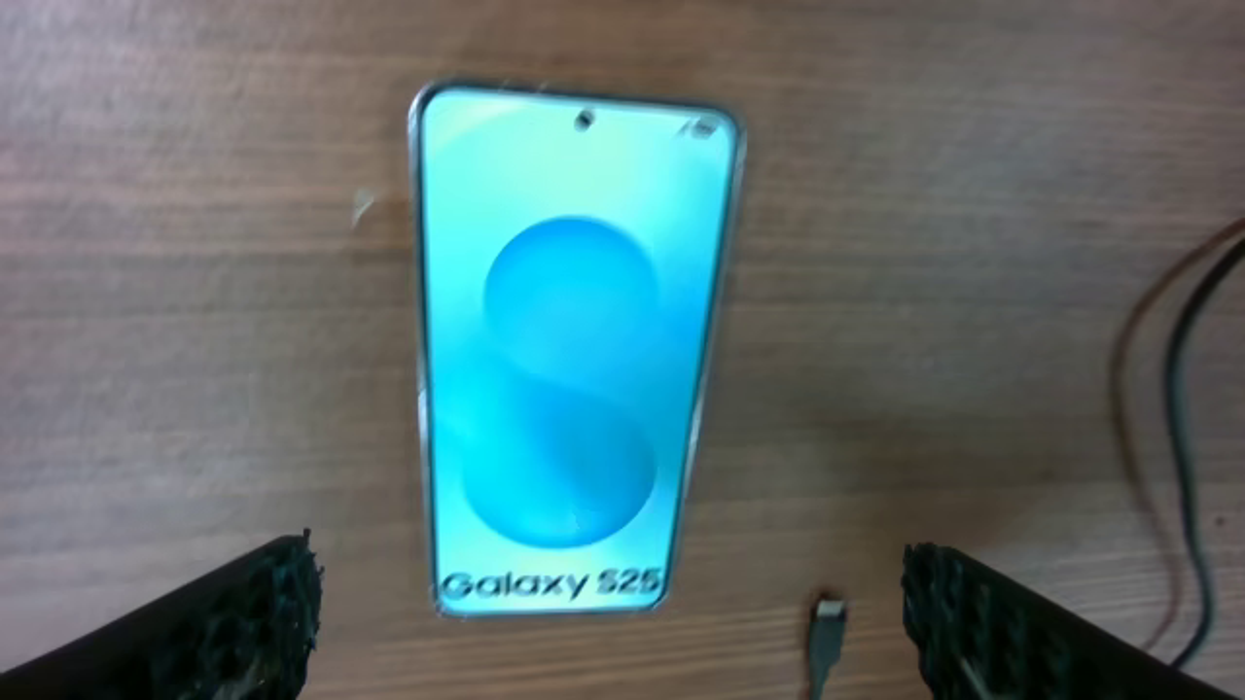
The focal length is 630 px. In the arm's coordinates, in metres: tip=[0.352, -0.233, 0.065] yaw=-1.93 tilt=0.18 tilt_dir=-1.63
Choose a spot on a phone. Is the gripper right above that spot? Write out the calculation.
Phone: at (576, 187)
Where the gripper would land: (572, 373)
Gap right in the image ≈ 0.003 m
Gap up in the image ≈ 0.047 m
Image right, in the arm's axes = (cos(yaw), sin(yaw)) = (cos(-1.93), sin(-1.93)) = (-0.352, -0.936)
Image up, in the arm's axes = (-sin(yaw), cos(yaw)) = (0.936, -0.352)
Move = gap right · image right + gap up · image up = 0.003 · (-0.352, -0.936) + 0.047 · (0.936, -0.352) = (0.043, -0.019) m
New position = tip + move = (0.352, -0.233) + (0.043, -0.019) = (0.395, -0.252) m
Length of the move = √(0.043² + (-0.019)²) = 0.047 m
Lined up (within 0.02 m)? 0.047 ≥ 0.02, so no
